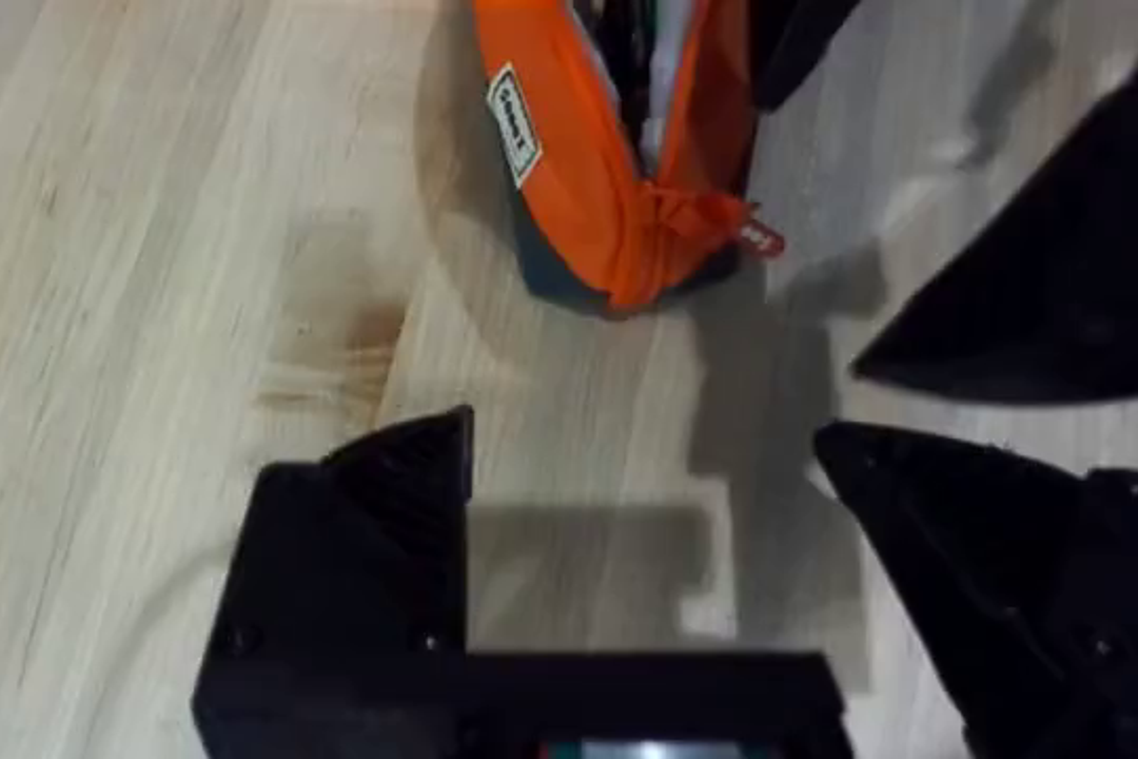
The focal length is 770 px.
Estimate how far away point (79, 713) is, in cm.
25.8
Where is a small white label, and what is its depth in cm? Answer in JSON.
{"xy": [506, 93], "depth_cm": 25.9}
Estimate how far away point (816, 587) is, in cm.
26.7
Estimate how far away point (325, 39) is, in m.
0.320
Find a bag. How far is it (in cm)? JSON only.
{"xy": [645, 129], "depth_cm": 22.4}
